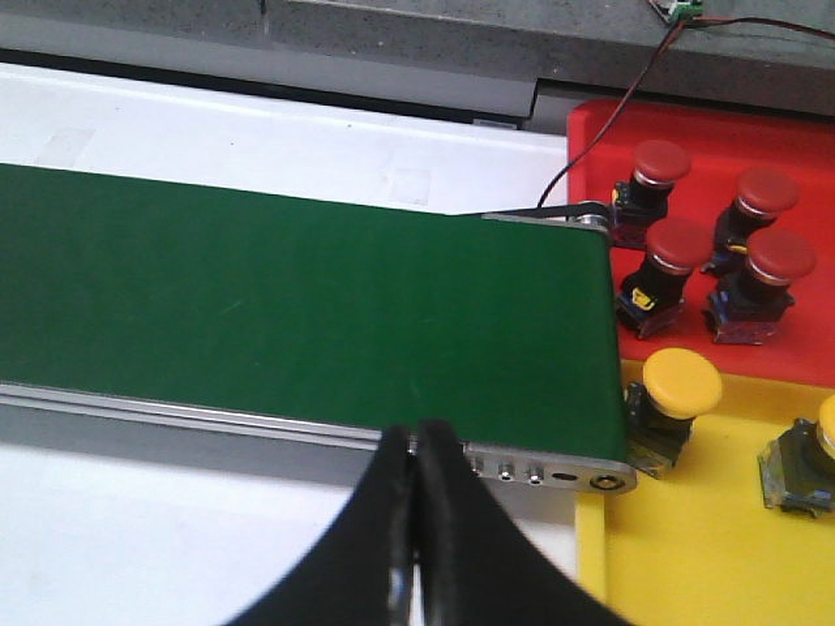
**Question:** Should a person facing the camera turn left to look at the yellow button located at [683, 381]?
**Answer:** yes

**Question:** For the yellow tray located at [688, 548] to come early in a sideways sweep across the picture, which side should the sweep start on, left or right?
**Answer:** right

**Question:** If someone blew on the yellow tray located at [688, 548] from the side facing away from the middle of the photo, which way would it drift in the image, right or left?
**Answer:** left

